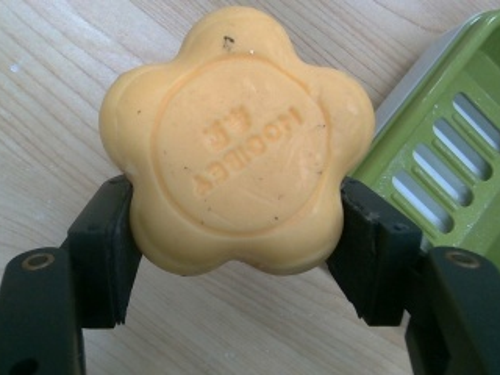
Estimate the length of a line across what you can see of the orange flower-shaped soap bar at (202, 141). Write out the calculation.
Real span ~ 6.2 cm
Opposite edges: (104, 143), (371, 138)
Span in the image = sqrt((371 - 104)**2 + (143 - 138)**2) = 267 px
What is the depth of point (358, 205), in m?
0.08
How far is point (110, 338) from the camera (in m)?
0.15
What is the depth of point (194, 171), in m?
0.07
